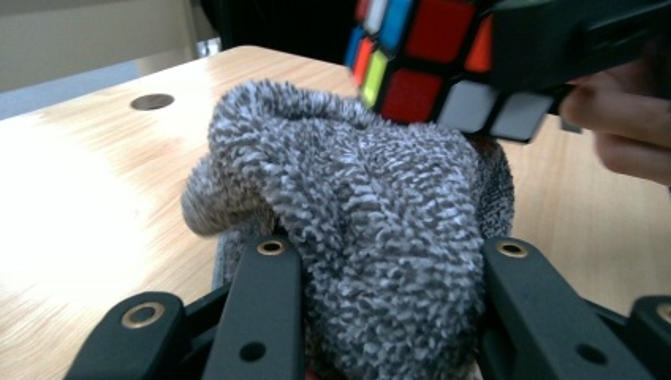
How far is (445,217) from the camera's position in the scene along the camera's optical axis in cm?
7.4

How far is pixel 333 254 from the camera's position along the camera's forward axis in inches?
2.96

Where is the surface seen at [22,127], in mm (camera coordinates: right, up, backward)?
(-323, 65, -352)

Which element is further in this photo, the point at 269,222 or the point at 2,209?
the point at 2,209

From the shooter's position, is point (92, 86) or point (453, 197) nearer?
point (453, 197)

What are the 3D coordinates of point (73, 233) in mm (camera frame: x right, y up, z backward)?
(-181, -30, -236)

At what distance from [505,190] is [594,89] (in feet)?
0.23

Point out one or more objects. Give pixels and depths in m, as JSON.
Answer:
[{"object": "fuzzy grey cloth", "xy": [364, 214], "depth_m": 0.075}, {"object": "cube", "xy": [428, 60], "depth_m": 0.107}]

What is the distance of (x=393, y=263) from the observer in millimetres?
70

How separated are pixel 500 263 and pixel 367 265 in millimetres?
28

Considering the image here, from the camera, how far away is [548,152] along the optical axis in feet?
1.14

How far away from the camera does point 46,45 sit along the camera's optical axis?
1.24m

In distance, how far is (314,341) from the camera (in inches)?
2.89

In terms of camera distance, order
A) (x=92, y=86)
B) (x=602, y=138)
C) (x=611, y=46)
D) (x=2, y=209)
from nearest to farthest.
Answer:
1. (x=611, y=46)
2. (x=602, y=138)
3. (x=2, y=209)
4. (x=92, y=86)

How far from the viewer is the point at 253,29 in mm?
1403

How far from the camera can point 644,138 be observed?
0.455 ft

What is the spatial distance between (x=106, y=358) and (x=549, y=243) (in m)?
0.27
